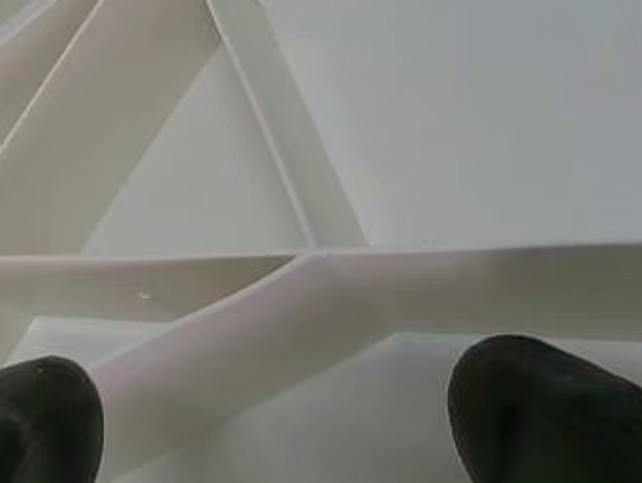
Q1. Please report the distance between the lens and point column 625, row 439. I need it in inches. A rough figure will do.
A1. 3 in

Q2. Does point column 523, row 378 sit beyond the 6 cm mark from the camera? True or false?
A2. True

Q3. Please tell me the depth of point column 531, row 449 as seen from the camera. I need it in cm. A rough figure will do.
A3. 9 cm

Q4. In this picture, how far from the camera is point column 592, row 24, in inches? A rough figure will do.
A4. 6 in

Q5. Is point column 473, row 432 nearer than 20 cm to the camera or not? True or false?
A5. True

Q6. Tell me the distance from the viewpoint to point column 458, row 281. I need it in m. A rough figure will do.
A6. 0.12 m

